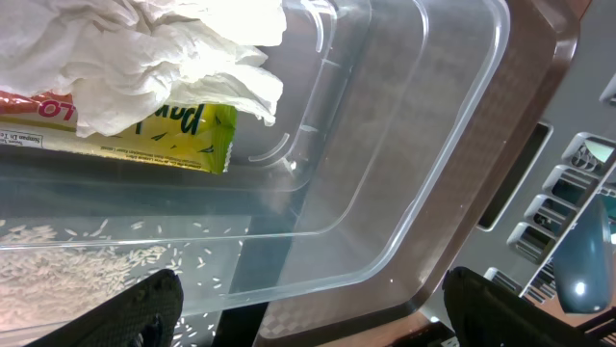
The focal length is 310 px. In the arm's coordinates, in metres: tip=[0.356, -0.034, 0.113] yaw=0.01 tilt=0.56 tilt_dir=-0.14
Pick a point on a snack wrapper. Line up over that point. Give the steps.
Snack wrapper: pixel (183, 138)
Where the gripper would land: (218, 162)
Error right in the image ≈ -0.014 m
Error up in the image ≈ 0.015 m
Image right, in the arm's axes = (cos(yaw), sin(yaw)) = (cos(0.01), sin(0.01)) = (1.000, 0.010)
Image up, in the arm's axes = (-sin(yaw), cos(yaw)) = (-0.010, 1.000)
Move = error right × image right + error up × image up = -0.014 × (1.000, 0.010) + 0.015 × (-0.010, 1.000) = (-0.014, 0.015) m
Target = tip + move = (0.356, -0.034) + (-0.014, 0.015) = (0.342, -0.019) m
Length of the move = √((-0.014)² + 0.015²) = 0.021 m
Lined up before the move (within 0.02 m)? 0.021 ≥ 0.02, so no
